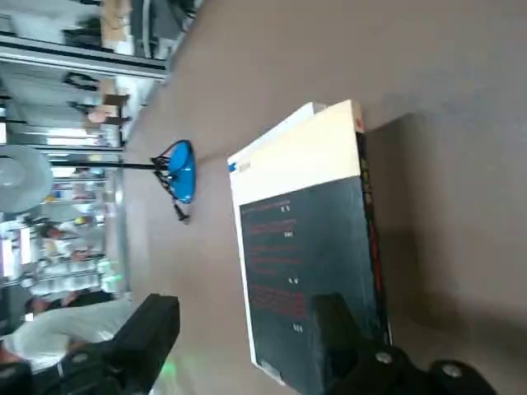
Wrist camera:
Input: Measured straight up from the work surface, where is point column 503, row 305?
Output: Roughly 0.0 centimeters.
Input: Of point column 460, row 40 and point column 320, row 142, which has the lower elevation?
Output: Point column 460, row 40.
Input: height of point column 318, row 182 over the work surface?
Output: Roughly 5.5 centimeters.
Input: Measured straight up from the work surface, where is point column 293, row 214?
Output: Roughly 5.7 centimeters.
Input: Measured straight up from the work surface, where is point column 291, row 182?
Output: Roughly 5.6 centimeters.
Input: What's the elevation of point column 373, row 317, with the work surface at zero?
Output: Roughly 5.4 centimeters.
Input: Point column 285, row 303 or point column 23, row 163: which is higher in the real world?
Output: Point column 23, row 163.
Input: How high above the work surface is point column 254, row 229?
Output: Roughly 5.9 centimeters.
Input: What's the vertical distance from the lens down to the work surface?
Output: Roughly 20.2 centimeters.
